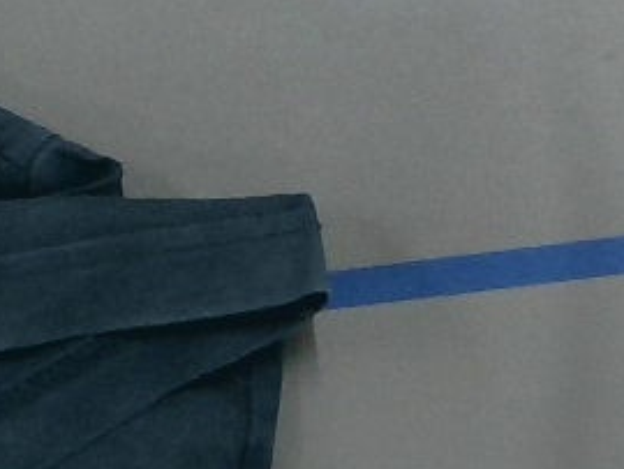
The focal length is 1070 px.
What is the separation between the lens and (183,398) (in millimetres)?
276

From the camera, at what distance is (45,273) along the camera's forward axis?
0.267m

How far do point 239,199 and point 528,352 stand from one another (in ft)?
0.277

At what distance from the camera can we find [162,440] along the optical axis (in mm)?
275

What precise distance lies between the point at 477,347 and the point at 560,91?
0.071m

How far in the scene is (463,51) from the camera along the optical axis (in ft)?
0.918

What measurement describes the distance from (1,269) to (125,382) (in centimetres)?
4.2

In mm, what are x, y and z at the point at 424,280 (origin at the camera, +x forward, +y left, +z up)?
(280, -29, -12)

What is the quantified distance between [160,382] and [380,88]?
94 mm

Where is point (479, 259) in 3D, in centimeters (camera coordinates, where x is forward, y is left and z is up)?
(28.0, -4.4, -0.7)

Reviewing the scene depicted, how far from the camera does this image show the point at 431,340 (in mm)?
281

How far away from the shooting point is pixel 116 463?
0.902 ft

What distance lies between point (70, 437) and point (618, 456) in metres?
0.139

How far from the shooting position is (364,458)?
0.281 metres

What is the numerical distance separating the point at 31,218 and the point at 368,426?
101 millimetres

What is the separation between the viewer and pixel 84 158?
0.914 ft

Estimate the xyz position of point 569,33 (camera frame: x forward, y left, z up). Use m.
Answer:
(0.279, -0.068, 0.053)

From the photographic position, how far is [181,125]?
282mm
